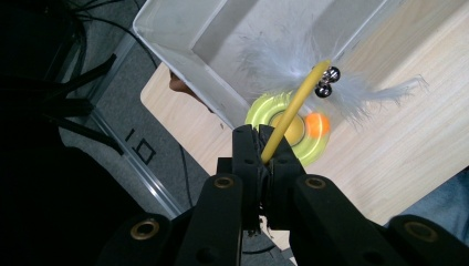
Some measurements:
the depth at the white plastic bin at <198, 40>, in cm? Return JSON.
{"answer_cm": 55.0}
